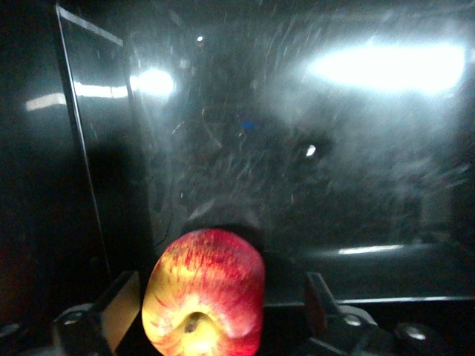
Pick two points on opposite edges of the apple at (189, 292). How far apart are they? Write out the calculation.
True size ≈ 5.8 cm
Edges: (146, 292), (263, 292)
Size in pixels = 263 - 146 = 117 px
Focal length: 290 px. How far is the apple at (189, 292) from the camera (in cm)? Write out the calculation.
Depth = focal length * true size / size in pixels = 290 * 5.8 / 117 = 14.4 cm
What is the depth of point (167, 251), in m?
0.155
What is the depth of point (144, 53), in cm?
17.5
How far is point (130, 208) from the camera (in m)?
0.200
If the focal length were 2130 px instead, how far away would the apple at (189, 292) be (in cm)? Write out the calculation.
Depth = focal length * true size / size in pixels = 2130 * 5.8 / 117 = 105.6 cm
